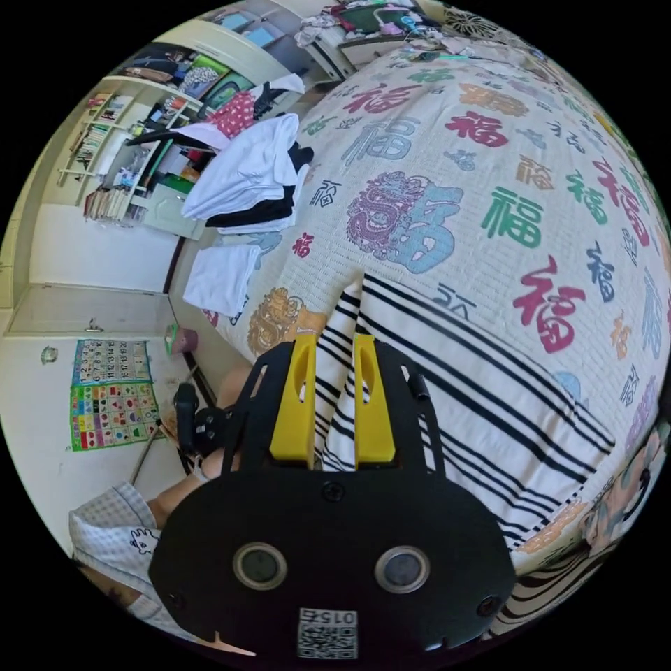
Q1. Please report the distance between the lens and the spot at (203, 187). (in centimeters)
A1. 26.5

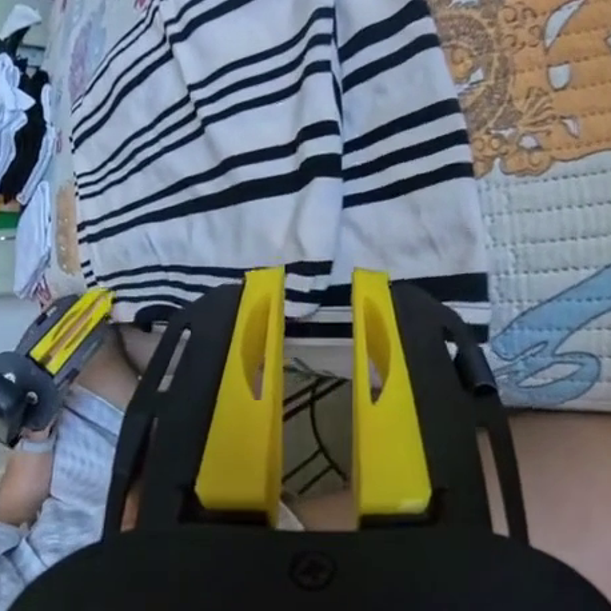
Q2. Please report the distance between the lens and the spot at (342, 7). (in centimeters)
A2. 17.3

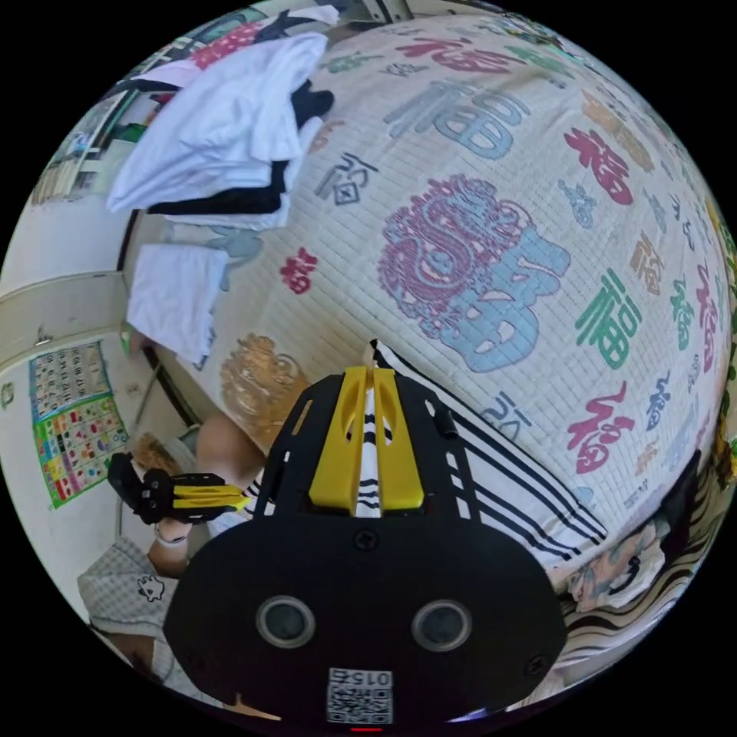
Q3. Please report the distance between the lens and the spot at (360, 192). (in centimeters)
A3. 16.3

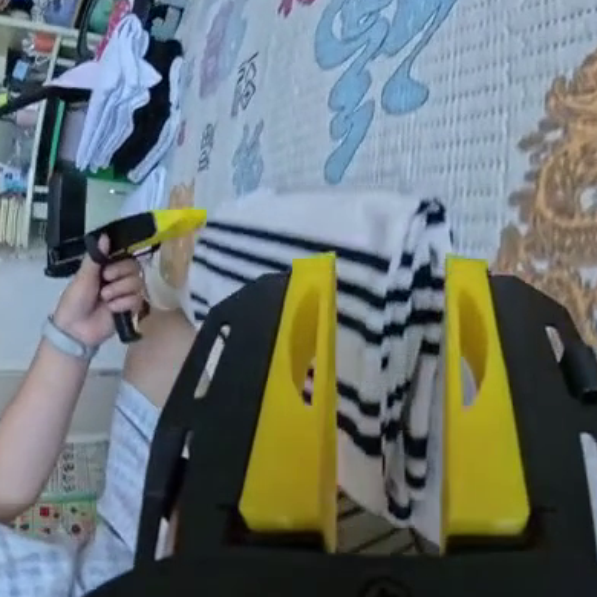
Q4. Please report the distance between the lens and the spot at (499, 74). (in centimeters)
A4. 17.1

